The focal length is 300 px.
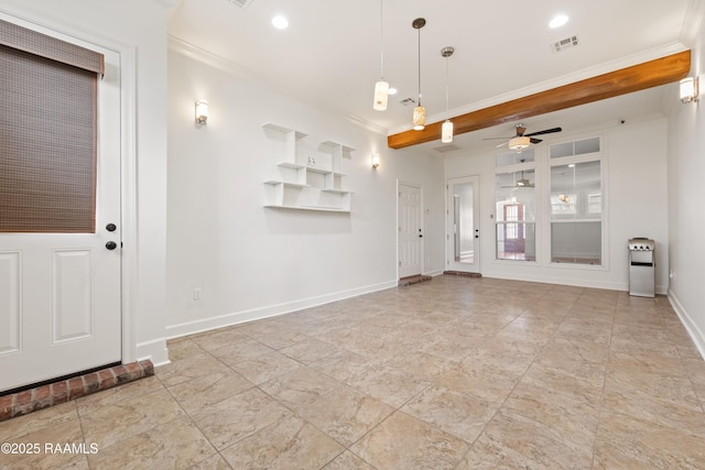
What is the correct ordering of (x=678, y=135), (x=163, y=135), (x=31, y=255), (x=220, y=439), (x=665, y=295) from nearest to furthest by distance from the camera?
(x=220, y=439)
(x=31, y=255)
(x=163, y=135)
(x=678, y=135)
(x=665, y=295)

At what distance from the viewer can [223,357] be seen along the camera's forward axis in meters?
2.62

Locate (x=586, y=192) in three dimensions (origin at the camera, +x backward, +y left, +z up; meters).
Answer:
(-5.74, -4.49, 0.82)

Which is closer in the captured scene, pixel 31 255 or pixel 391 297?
pixel 31 255

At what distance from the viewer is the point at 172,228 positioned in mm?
3100

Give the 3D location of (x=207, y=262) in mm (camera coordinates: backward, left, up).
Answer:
(-3359, 1626, -309)

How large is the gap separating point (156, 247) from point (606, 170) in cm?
709

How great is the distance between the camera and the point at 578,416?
174 cm

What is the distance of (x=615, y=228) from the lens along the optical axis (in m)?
5.43

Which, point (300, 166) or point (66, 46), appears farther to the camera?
point (300, 166)

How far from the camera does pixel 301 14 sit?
110 inches

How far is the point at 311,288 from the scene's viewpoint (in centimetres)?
445

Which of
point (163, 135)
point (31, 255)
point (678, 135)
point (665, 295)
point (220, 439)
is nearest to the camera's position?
point (220, 439)

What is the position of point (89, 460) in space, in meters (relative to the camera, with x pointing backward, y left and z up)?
(-1.43, 1.26, -1.08)

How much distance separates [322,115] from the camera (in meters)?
4.68

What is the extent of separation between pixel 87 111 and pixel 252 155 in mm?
1710

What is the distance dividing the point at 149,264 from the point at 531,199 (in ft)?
22.6

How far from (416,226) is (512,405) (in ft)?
16.6

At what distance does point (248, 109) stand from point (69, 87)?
1834mm

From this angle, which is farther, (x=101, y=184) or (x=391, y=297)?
(x=391, y=297)

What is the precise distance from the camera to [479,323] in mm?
3525

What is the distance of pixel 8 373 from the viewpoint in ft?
6.31

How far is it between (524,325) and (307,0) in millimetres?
3979
